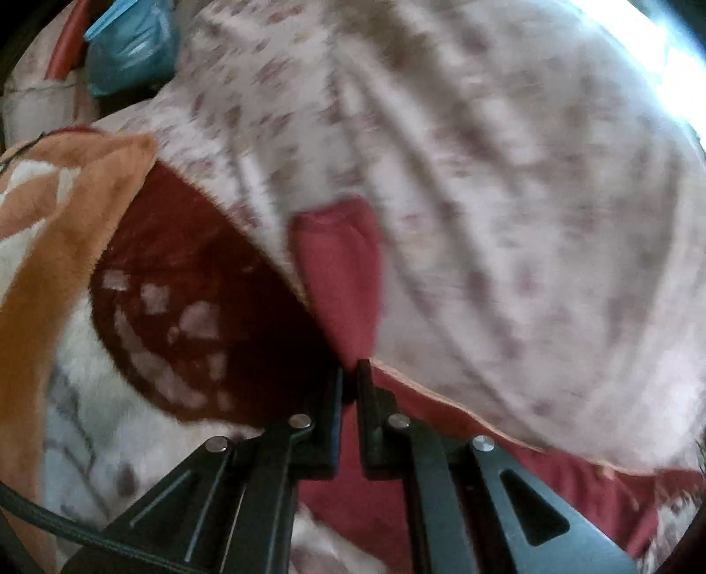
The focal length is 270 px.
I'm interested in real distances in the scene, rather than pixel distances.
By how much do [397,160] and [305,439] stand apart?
0.200 m

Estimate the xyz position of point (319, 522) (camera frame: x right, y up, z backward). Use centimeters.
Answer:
(-2.1, -15.6, -13.9)

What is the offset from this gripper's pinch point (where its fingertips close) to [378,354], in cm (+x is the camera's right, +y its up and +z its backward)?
(2.6, -1.7, -10.6)

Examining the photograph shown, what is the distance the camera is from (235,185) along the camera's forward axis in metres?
0.211

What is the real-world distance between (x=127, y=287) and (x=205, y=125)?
0.231 metres

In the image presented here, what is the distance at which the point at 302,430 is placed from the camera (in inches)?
2.77

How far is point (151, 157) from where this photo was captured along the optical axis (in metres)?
0.143

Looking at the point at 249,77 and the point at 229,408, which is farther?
the point at 249,77

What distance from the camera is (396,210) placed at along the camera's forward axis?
0.200 m

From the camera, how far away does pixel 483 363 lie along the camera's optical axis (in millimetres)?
215

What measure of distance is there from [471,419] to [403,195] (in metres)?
0.216

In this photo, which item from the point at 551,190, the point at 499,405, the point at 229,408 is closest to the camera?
the point at 229,408

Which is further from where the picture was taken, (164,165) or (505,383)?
(505,383)

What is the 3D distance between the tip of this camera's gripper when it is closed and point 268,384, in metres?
0.074

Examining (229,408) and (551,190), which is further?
(551,190)

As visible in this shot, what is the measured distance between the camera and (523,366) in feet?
0.681

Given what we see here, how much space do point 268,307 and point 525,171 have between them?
24.8 cm

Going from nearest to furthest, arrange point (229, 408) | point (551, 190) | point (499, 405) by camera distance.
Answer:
point (229, 408)
point (551, 190)
point (499, 405)

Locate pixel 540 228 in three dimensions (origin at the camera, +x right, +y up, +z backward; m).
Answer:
(0.172, 0.061, -0.195)

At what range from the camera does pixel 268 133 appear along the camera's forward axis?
8.25 inches

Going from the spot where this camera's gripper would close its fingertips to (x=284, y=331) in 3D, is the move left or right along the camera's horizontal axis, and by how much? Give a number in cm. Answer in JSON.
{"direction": "left", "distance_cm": 4.7}

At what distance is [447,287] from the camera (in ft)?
0.675

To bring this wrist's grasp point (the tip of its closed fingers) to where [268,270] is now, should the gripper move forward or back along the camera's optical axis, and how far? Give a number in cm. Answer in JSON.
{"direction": "forward", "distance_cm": 6.3}

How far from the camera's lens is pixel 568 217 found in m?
0.187

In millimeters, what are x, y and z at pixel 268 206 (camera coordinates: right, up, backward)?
(-70, 77, -218)

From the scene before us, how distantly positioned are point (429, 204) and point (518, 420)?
0.779 ft

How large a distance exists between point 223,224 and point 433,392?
23.2 centimetres
